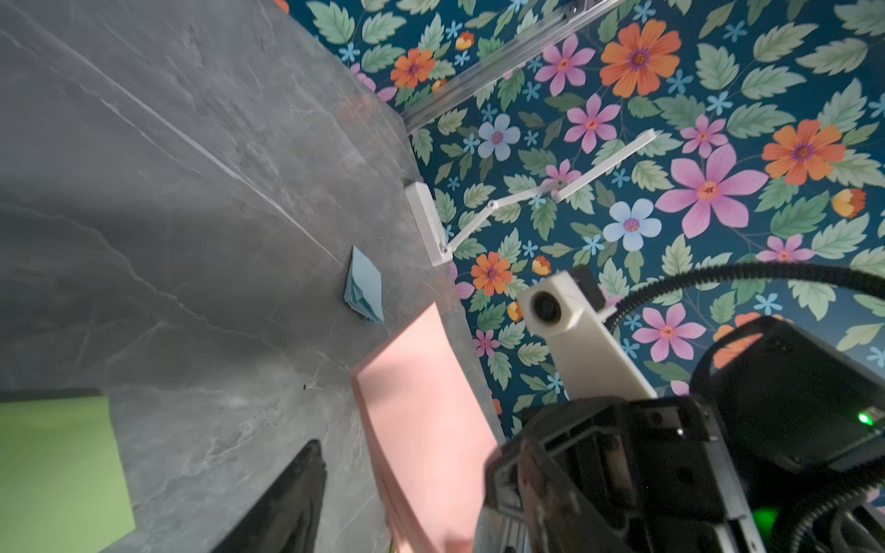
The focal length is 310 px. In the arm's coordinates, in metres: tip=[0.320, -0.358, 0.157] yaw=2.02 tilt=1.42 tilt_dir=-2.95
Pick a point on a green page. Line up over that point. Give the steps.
Green page: at (66, 509)
Spot straight below the gripper: (170, 511)
Error right in the image ≈ -0.037 m
Error up in the image ≈ -0.006 m
Image right, in the arm's axes = (cos(yaw), sin(yaw)) = (cos(2.02), sin(2.02)) = (-0.434, 0.901)
Image up, in the arm's axes = (-sin(yaw), cos(yaw)) = (-0.901, -0.434)
Move = error right × image right + error up × image up = -0.037 × (-0.434, 0.901) + (-0.006) × (-0.901, -0.434) = (0.021, -0.031) m
Goal = tip + move = (0.320, -0.358) + (0.021, -0.031) = (0.341, -0.389) m
Distance to move = √(0.021² + (-0.031)²) = 0.037 m
Lined up already (within 0.02 m)? 0.037 ≥ 0.02, so no
